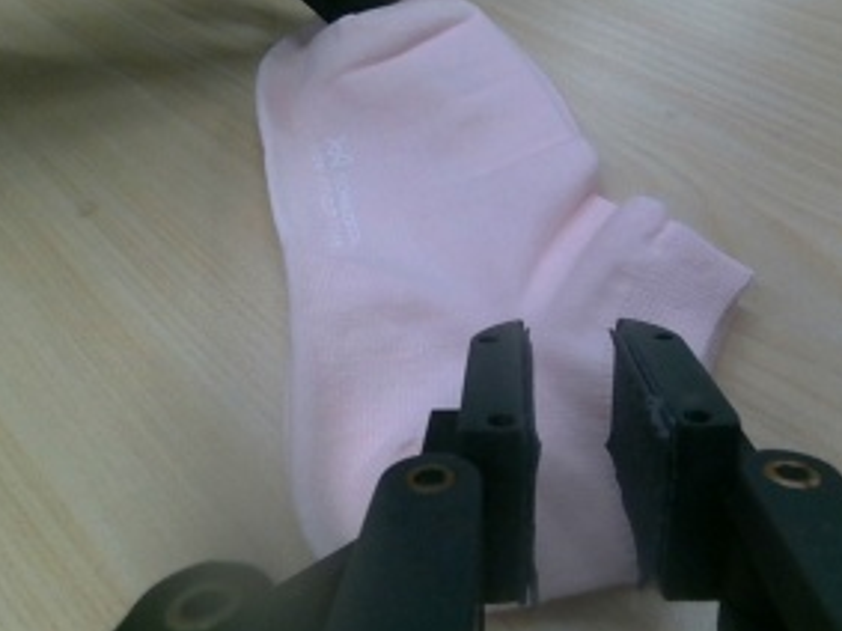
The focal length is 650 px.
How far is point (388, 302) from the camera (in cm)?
13.1
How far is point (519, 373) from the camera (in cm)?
8.6
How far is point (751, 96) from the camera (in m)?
0.186
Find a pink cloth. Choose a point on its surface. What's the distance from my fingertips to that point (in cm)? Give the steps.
Where the fingertips would meet: pixel (564, 385), depth ≈ 11.2 cm
Pink cloth: pixel (450, 230), depth ≈ 15.3 cm
Ahead = object depth - fingertip depth = 15.3 - 11.2 = 4.1 cm
Right of the fingertips ≈ -2.3 cm
Down from the fingertips ≈ -3.4 cm
Distance = √(ahead² + right² + down²) = √(4.1² + (-2.3)² + (-3.4)²) = 5.8 cm
